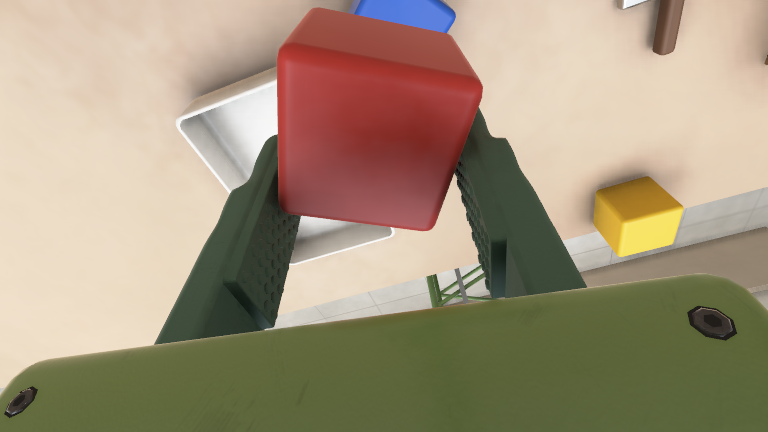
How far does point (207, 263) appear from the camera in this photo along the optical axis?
85mm

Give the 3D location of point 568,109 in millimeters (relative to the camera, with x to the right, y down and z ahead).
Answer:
(150, -86, 284)

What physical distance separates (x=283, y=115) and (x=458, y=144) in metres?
0.045

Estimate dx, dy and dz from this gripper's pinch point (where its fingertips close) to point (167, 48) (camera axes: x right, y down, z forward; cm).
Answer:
(-14.2, -7.9, 9.5)

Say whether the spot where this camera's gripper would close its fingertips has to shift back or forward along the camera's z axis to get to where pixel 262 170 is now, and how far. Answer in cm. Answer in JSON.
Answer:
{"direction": "back", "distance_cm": 2.8}

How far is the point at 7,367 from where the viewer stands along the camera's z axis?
48.2cm

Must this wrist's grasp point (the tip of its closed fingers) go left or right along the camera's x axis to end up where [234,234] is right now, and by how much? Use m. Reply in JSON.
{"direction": "left", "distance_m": 0.034}

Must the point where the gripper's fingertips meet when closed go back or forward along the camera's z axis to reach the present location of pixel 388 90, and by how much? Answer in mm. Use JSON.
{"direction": "back", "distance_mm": 60}

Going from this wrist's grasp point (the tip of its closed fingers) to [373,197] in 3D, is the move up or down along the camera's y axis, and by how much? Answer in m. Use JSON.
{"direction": "down", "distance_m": 0.029}

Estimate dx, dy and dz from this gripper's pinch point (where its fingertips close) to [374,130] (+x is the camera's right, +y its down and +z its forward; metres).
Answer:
(0.002, 0.013, -0.053)

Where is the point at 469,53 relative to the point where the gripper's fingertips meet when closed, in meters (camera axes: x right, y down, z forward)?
(0.066, -0.082, 0.109)

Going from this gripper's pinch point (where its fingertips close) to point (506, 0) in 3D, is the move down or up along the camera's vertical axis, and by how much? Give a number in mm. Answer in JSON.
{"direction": "up", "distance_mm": 108}

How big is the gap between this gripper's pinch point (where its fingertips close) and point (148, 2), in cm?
19.0

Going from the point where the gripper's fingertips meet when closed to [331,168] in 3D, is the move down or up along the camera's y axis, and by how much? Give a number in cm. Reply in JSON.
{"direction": "down", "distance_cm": 2.1}

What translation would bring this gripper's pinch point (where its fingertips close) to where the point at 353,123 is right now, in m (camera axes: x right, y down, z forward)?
(-0.003, 0.011, -0.055)

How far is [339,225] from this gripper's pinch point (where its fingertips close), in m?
0.211

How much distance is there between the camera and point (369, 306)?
187.6cm

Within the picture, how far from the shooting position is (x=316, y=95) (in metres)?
0.083

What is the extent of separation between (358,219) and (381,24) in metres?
0.061

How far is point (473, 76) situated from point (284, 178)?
0.056 m
